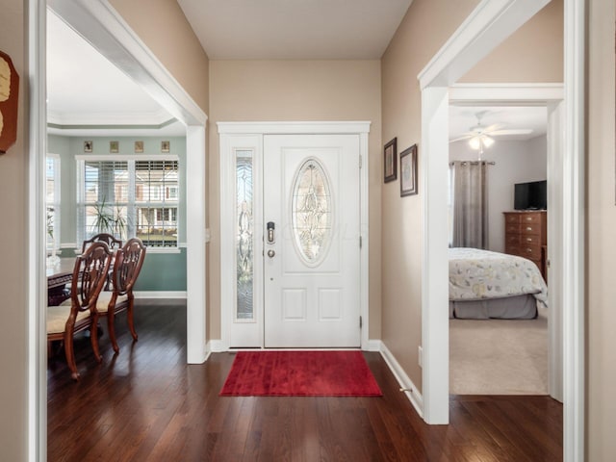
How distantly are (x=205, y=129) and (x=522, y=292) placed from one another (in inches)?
162

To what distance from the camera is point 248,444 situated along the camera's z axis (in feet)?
6.62

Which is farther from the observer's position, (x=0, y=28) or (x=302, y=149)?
(x=302, y=149)

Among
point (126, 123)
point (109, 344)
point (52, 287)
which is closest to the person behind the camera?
point (52, 287)

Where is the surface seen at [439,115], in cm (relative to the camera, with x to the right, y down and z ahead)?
(83, -73, 227)

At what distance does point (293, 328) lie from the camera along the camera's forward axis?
140 inches

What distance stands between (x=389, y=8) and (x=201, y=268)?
2.58 metres

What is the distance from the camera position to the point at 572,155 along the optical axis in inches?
41.6

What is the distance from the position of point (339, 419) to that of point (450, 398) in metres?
0.88

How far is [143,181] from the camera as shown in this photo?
5.77 metres

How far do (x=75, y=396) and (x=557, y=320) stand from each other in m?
3.49

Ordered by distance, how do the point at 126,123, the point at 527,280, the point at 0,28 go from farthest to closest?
1. the point at 126,123
2. the point at 527,280
3. the point at 0,28

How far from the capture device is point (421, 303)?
2.42 meters

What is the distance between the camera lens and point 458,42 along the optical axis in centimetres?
182

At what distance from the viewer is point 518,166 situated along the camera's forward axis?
7.23 metres

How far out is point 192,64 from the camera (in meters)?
2.95

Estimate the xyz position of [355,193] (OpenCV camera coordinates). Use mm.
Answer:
(469, -364, 3531)

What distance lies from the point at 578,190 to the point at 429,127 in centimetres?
134

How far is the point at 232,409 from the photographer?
240 cm

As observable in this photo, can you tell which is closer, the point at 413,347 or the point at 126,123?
the point at 413,347

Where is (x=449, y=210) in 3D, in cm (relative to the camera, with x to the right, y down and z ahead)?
(284, -41, 718)

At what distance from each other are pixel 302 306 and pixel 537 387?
2.03 metres

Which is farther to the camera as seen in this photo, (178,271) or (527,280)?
(178,271)
